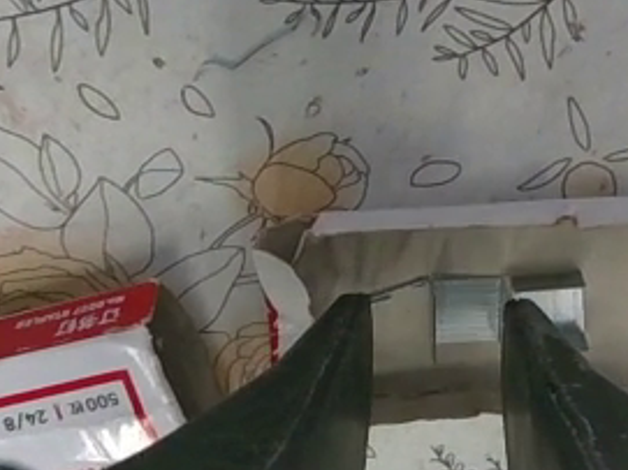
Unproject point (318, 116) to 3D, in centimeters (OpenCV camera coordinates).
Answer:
(0.1, -1.9, 14.5)

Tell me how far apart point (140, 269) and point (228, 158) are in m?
0.026

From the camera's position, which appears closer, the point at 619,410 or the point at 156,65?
the point at 619,410

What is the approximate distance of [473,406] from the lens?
157mm

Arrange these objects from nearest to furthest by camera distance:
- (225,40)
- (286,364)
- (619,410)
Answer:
(619,410) < (286,364) < (225,40)

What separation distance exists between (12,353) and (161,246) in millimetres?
28

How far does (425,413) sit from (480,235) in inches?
1.32

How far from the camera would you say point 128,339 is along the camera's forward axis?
0.145 m

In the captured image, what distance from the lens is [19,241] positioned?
160 millimetres

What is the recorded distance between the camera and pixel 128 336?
0.475 ft

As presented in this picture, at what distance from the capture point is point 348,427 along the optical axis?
0.113 meters

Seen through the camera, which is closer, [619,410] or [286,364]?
[619,410]

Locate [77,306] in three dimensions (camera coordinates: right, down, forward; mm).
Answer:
(-38, 11, 153)

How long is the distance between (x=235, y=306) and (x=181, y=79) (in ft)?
0.133

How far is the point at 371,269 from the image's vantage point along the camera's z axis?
15.2 centimetres

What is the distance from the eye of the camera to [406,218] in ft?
0.483

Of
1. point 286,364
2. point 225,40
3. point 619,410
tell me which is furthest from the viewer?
point 225,40

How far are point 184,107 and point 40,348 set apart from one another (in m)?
0.044

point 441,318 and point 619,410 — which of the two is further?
point 441,318

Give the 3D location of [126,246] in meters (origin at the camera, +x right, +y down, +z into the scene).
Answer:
(-0.031, 0.002, 0.158)

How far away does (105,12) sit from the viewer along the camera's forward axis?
142mm

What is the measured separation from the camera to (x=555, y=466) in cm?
8.0

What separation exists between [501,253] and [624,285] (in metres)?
0.022
